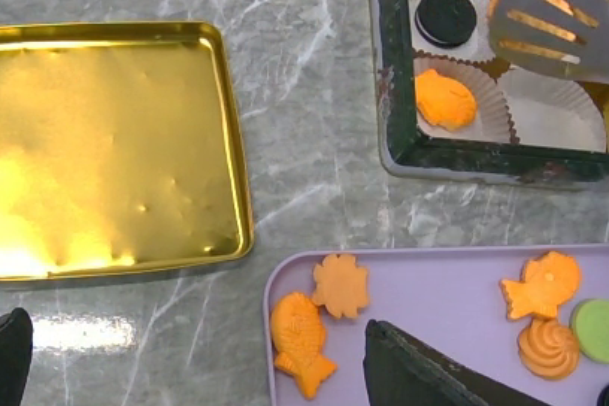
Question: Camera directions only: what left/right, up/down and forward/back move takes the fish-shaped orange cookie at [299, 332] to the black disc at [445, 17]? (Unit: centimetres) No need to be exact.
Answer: 12 centimetres to the right, 23 centimetres up, 9 centimetres forward

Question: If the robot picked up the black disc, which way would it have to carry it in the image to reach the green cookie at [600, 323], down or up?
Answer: down

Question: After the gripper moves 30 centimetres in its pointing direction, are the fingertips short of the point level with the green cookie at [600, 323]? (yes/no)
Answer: no

